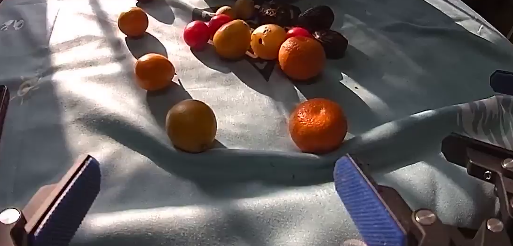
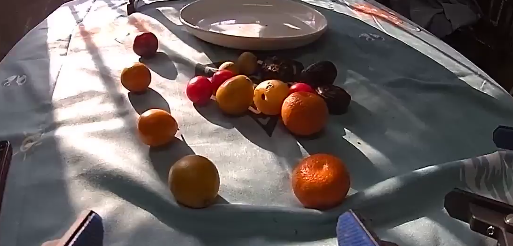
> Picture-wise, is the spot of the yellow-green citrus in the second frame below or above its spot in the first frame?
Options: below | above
below
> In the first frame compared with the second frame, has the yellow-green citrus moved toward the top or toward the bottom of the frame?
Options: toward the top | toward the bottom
toward the top
